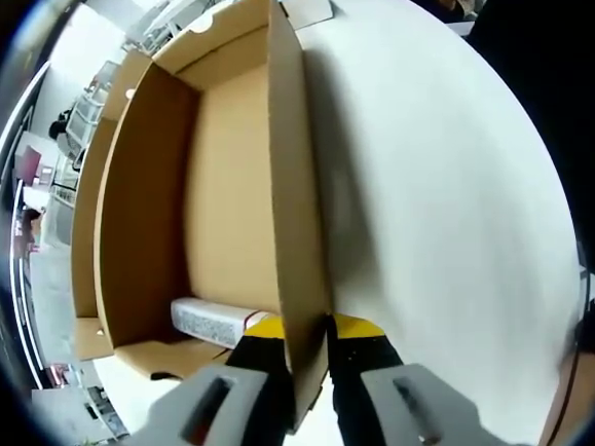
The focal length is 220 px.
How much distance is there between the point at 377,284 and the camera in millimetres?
134

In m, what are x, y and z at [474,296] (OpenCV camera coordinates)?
(0.121, 0.051, 0.107)

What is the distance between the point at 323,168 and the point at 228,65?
0.173 m

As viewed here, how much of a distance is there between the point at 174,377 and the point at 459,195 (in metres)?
0.221

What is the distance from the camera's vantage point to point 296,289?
3.19 inches

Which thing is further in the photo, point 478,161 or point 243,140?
point 243,140

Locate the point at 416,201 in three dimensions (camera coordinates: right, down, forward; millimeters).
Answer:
(81, -14, 132)

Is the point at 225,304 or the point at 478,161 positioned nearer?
the point at 478,161

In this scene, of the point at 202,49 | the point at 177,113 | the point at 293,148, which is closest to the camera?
the point at 293,148

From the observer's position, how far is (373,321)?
13.1 centimetres

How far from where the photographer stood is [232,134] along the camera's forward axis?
0.624 feet

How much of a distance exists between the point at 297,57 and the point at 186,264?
220mm

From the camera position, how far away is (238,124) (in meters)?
0.190

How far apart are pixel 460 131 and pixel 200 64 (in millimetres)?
266

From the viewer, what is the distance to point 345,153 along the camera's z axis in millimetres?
154

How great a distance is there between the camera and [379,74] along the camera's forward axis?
0.499ft

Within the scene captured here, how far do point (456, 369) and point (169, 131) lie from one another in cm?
34.6

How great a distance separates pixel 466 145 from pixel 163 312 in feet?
0.959

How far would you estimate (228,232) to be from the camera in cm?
17.7

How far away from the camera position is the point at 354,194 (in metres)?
0.148

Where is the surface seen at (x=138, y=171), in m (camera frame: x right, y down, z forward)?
(-0.148, -0.047, 0.157)

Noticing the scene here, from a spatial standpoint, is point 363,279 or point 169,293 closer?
point 363,279

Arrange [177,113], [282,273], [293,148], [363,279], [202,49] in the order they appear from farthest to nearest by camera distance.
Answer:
[177,113], [202,49], [363,279], [293,148], [282,273]
